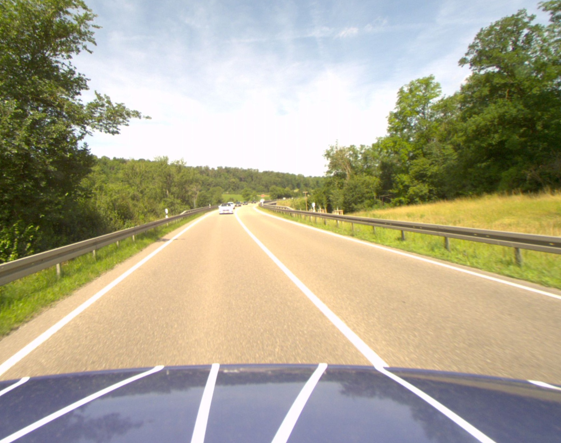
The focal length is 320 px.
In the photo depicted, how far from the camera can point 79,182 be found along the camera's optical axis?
37.1 ft

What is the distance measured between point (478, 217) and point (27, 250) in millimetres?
31002

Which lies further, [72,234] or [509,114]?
[509,114]

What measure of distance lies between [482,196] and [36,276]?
4857cm

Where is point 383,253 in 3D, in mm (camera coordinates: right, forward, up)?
(3035, 10845, -960)

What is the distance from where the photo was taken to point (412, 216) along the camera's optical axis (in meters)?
36.0

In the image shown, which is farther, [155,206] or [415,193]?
[415,193]

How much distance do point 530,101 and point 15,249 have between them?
151 ft

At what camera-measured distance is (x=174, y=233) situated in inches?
664

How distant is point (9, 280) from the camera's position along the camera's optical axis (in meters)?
4.30

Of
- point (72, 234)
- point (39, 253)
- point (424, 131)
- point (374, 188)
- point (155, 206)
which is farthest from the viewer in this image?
point (374, 188)

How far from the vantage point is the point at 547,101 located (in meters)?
37.4

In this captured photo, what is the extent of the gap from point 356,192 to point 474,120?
97.6ft

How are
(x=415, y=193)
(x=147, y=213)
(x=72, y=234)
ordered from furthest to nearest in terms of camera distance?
(x=415, y=193), (x=147, y=213), (x=72, y=234)

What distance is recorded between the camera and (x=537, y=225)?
2475cm

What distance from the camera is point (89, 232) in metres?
14.9

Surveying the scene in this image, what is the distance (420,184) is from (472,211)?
24081 mm

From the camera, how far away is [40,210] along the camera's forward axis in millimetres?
8462

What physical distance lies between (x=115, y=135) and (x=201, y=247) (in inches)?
205

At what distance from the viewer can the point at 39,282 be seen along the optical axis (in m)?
5.34

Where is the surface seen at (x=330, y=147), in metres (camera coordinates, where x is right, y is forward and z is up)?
(10.55, 75.65, 17.03)

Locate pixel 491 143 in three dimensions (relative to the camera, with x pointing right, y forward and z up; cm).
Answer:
(2231, 3993, 867)

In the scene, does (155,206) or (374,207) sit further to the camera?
(374,207)
